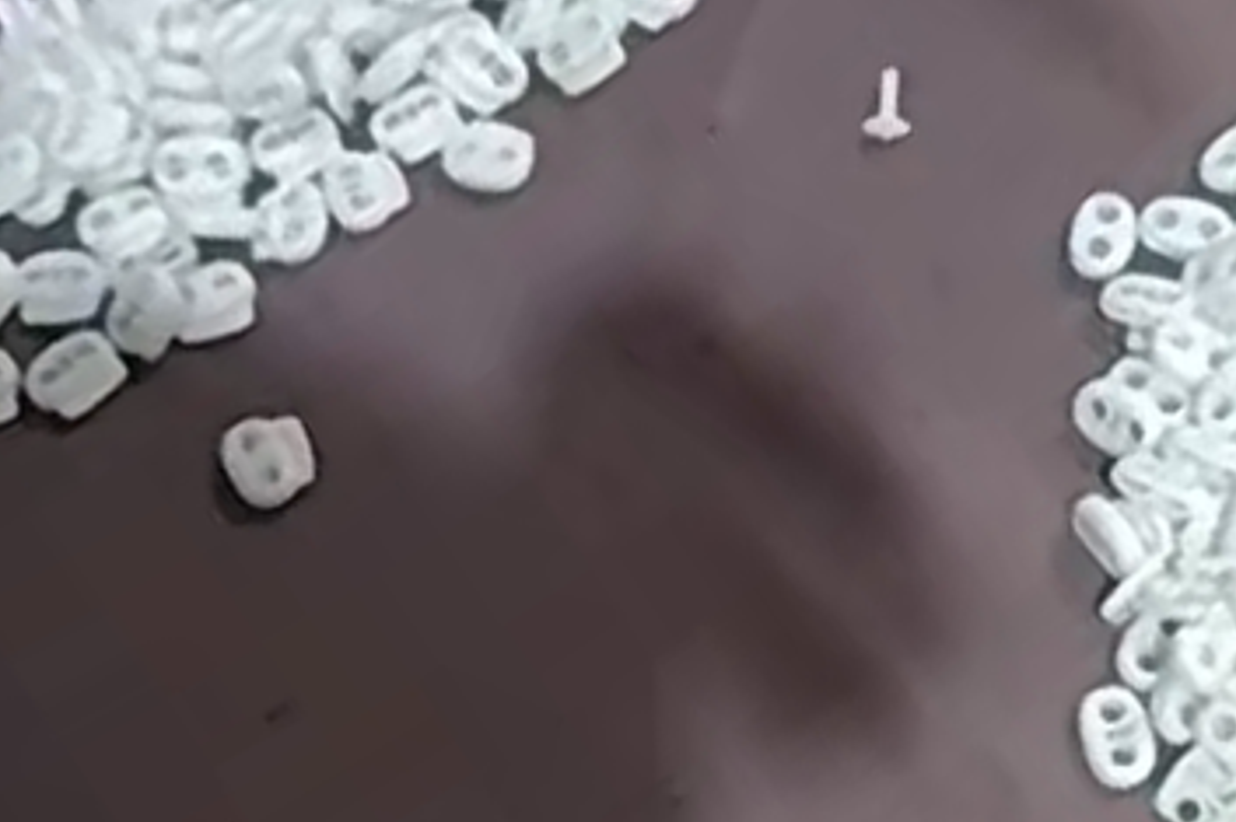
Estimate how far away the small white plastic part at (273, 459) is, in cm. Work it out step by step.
Endpoints: (217, 465), (319, 465)
Physical span ≈ 2.3 cm
Apparent span = 319 - 217 = 102 px
Focal length ≈ 2040 px
Depth = focal length × physical span / apparent span = 2040 × 2.3 / 102 = 46.0 cm
